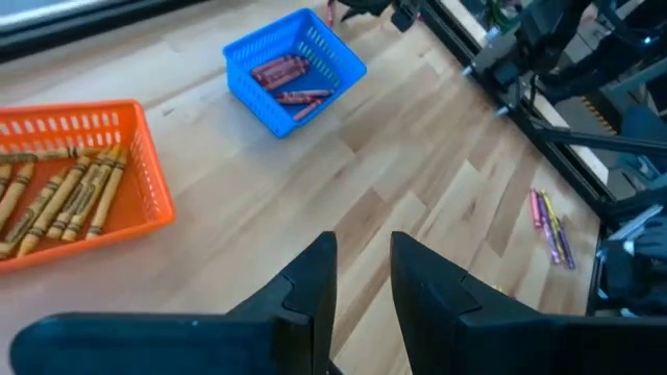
Does the gripper lie to the right of the yellow crayon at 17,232 in the frame? Reply YES or NO.
YES.
How must the orange basket at 100,124 translate in the camera frame (left/right, up/down, forward/back) to arrive where the yellow crayon at 17,232 is?
Left 1.5 inches / down 3.4 inches / back 1.3 inches.
Tell me if the gripper is on the right or left side of the blue basket at 297,35 as shown in the photo.
Right.
Look at the blue basket at 297,35. Is the orange basket at 100,124 closer to the camera than that, or farther?
Closer.
